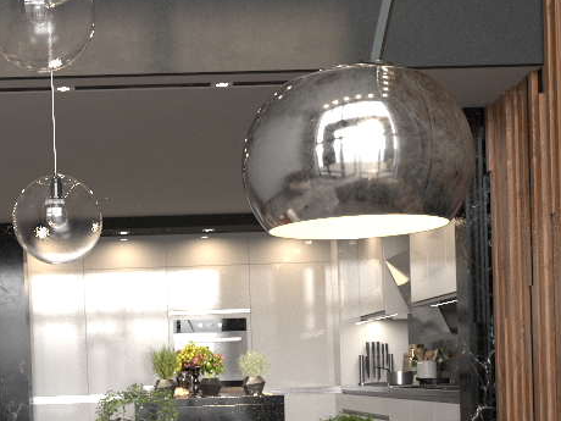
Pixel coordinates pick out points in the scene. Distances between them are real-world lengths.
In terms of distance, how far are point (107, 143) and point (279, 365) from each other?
384cm

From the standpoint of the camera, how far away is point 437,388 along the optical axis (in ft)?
21.8

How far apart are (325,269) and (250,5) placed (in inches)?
194

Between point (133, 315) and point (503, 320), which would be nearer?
point (503, 320)

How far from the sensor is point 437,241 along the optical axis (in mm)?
7090

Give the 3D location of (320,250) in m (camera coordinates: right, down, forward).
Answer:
(0.35, 0.37, 9.74)

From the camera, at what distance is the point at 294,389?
9538mm

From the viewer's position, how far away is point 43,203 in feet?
9.04

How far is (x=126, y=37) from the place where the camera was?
493cm

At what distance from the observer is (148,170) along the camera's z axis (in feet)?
23.4

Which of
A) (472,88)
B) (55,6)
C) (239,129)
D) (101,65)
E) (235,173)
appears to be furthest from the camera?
(235,173)

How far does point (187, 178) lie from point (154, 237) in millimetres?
2146

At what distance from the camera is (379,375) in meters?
9.28

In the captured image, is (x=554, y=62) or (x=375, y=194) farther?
(x=554, y=62)

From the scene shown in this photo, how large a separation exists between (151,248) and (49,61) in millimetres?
7280

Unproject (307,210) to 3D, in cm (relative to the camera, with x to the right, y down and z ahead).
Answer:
(3, 0, 143)

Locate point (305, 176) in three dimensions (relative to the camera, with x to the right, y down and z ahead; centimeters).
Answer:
(3, -4, 141)

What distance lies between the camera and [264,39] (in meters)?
5.02

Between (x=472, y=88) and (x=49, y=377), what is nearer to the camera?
(x=472, y=88)

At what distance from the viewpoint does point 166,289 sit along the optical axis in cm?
950

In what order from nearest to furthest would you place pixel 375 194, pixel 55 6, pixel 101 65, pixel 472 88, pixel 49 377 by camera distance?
1. pixel 375 194
2. pixel 55 6
3. pixel 101 65
4. pixel 472 88
5. pixel 49 377

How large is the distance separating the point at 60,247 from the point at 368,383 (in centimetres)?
675

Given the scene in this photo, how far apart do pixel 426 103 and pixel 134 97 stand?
3995 millimetres
